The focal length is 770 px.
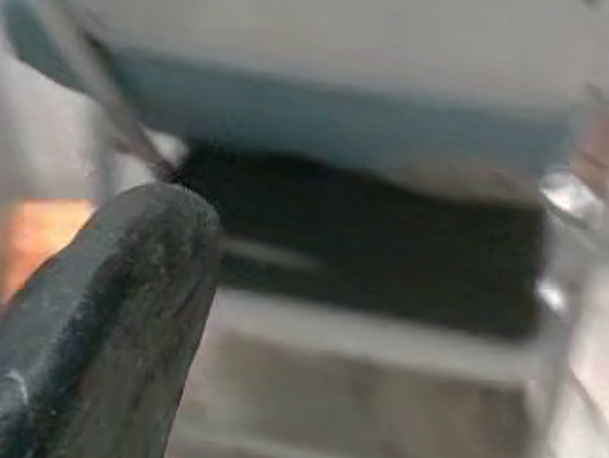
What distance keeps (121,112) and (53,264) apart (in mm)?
585

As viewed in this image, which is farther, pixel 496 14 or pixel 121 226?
pixel 496 14

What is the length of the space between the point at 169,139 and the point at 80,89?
0.399ft

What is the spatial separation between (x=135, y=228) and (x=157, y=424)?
23mm

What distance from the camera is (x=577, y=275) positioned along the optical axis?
2.047ft

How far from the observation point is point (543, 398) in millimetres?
606

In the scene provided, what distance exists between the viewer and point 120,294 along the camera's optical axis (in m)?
0.08

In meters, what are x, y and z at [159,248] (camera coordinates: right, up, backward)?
(-0.016, -0.002, -0.086)

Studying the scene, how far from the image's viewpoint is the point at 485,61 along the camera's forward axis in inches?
18.18

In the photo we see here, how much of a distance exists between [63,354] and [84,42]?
1.786ft

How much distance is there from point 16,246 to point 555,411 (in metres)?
0.64

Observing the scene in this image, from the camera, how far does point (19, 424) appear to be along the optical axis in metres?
0.06

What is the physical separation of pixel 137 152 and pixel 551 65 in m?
0.38

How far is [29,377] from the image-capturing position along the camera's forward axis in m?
0.06

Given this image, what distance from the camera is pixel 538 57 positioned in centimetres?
44.2

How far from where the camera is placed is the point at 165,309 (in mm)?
88

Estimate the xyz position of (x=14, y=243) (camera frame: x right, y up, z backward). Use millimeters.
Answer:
(-337, -15, -933)

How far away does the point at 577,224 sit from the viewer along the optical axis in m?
0.64

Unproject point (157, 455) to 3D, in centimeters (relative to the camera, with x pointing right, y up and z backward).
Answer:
(-1.7, -2.6, -9.1)
